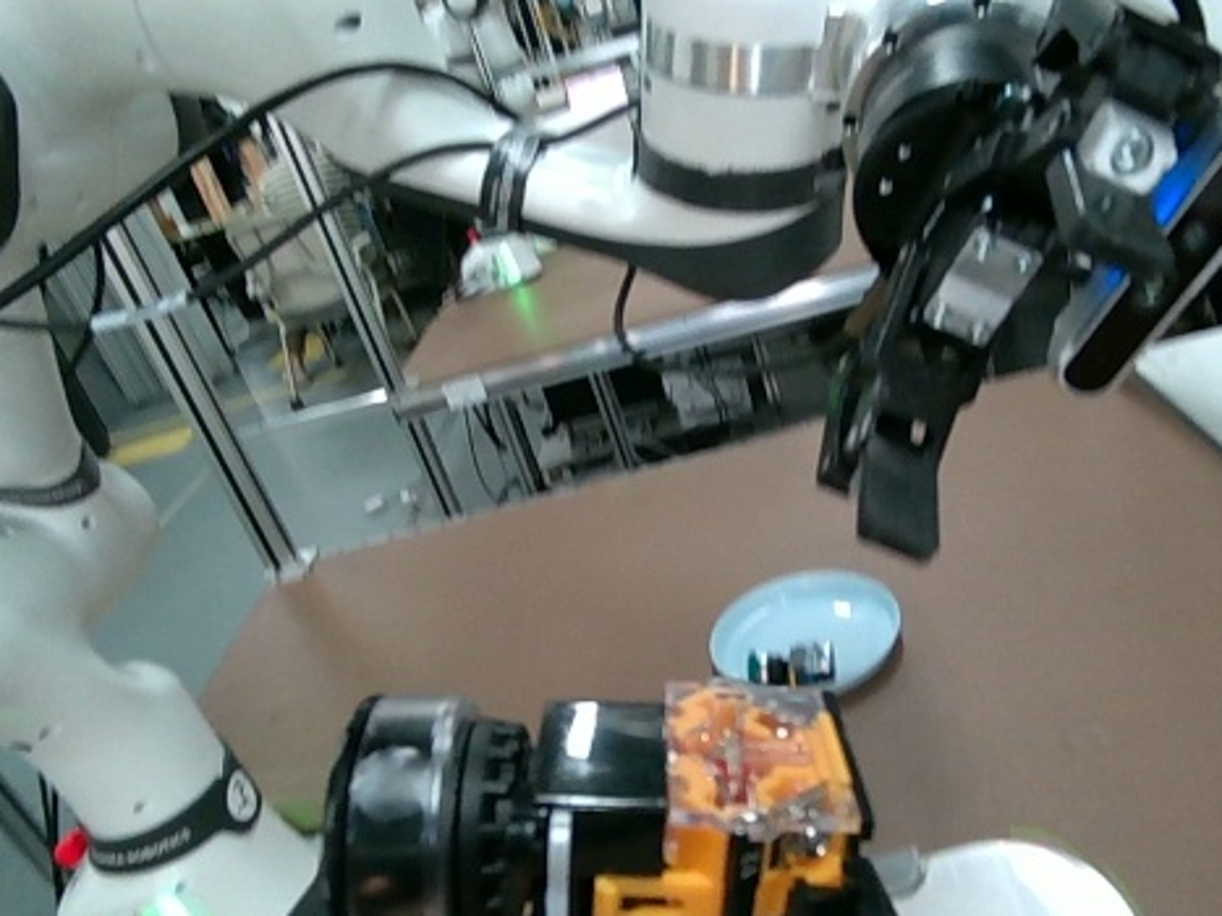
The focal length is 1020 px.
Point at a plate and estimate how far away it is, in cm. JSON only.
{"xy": [843, 608], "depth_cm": 99.5}
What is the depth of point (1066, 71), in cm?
30.7
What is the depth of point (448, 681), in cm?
108.1
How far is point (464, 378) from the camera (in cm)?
198.1
